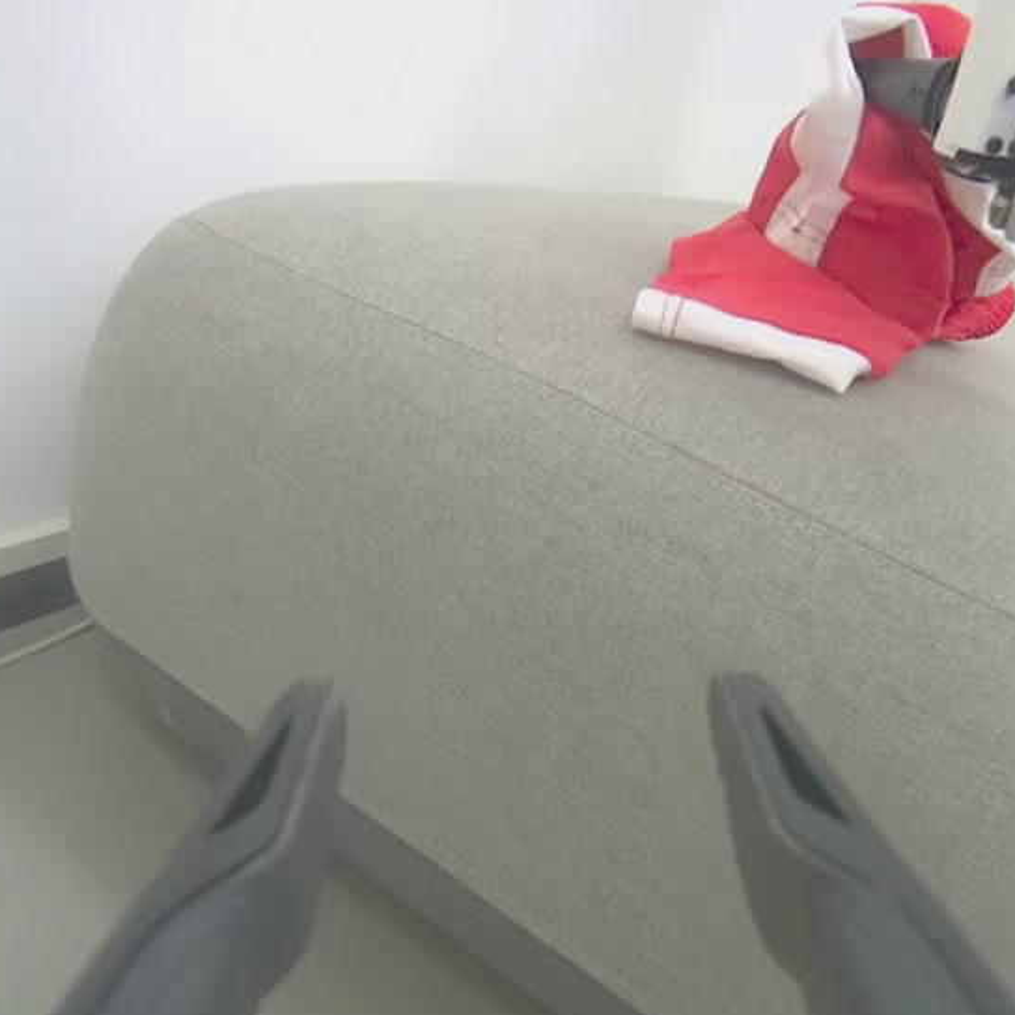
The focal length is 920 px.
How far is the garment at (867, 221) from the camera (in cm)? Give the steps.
True size ≈ 13.4 cm
Opposite edges: (772, 150), (1003, 324)
Apparent size = sqrt((1003 - 772)^2 + (324 - 150)^2) = 289 px
Depth = focal length * true size / apparent size = 920 * 13.4 / 289 = 42.7 cm
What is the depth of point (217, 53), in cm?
56.3
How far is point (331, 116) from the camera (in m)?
0.668
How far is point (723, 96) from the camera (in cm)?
113.2
